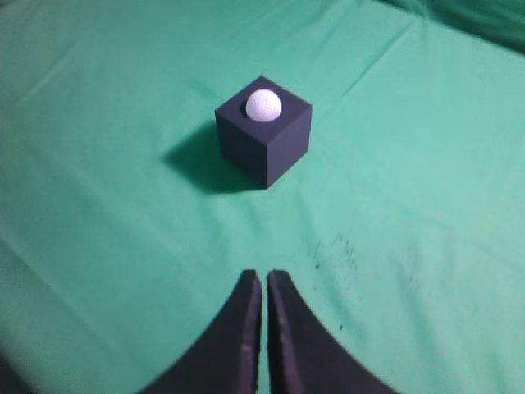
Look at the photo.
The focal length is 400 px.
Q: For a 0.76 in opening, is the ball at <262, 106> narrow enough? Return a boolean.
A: False
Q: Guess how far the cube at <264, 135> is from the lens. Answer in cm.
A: 43.2 cm.
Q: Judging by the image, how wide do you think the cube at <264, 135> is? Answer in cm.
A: 11.7 cm.
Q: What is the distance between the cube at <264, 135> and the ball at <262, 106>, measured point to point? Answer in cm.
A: 3.5 cm.
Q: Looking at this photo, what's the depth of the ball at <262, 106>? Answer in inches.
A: 17.4 in.
